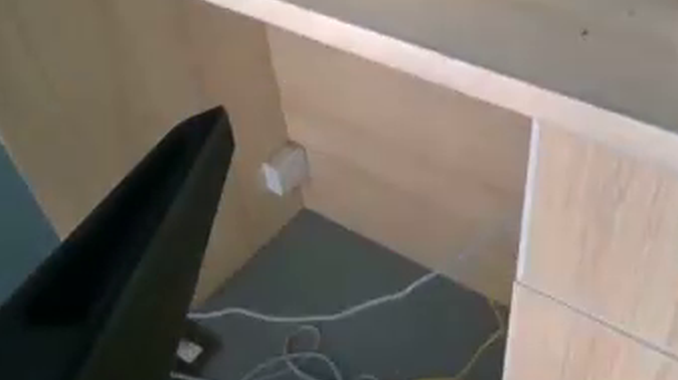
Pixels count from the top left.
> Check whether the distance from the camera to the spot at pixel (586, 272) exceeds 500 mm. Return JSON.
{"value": false}
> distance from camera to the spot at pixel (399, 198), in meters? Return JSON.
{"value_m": 1.325}
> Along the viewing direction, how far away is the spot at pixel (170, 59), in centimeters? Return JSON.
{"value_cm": 112.4}
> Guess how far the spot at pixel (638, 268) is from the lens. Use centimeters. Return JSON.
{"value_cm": 32.2}
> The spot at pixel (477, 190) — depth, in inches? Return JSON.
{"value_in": 45.5}
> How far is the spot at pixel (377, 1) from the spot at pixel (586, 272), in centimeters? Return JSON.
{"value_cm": 19.0}
